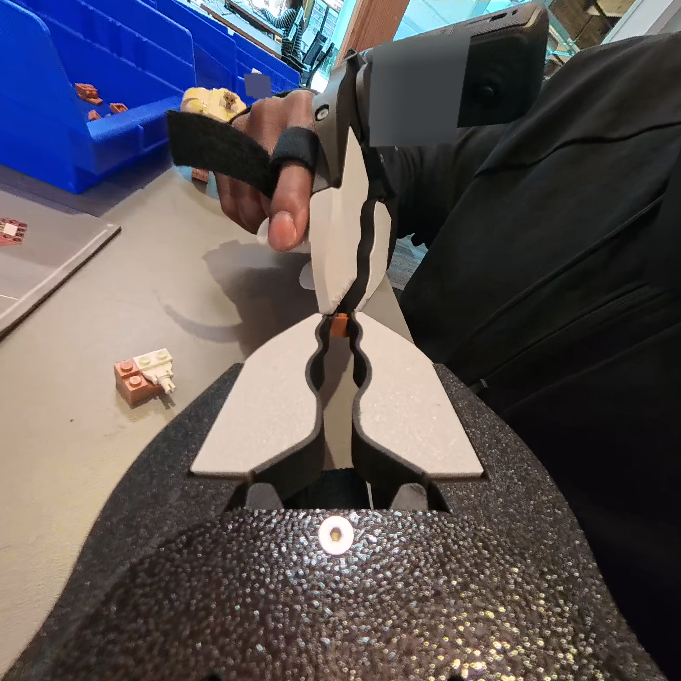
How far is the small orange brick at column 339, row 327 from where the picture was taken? I'd estimate 14.0 cm.
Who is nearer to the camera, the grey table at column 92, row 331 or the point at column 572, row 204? The grey table at column 92, row 331 is nearer.
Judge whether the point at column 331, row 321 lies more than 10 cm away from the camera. Yes.
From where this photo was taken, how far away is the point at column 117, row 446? Depth: 13.3 cm.
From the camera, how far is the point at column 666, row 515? The point at column 666, row 515 sits about 15.6 cm away.
